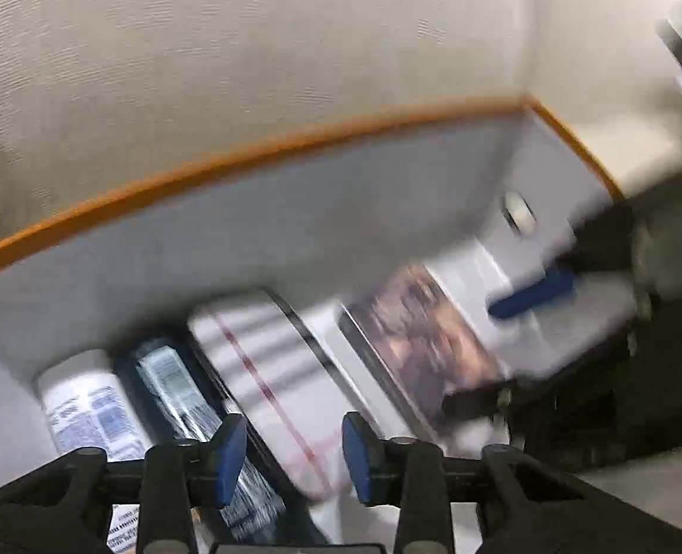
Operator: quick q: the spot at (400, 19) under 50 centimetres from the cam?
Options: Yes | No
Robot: Yes
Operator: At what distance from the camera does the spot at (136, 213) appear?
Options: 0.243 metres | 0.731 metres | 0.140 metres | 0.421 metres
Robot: 0.140 metres
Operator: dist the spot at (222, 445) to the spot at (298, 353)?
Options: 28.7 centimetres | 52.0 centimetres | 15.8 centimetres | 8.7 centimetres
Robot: 8.7 centimetres
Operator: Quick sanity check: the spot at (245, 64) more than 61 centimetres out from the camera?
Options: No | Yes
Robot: No
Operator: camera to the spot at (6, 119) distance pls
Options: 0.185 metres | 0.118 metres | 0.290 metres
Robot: 0.185 metres
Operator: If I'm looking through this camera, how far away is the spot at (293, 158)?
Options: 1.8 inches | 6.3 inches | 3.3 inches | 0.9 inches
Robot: 6.3 inches
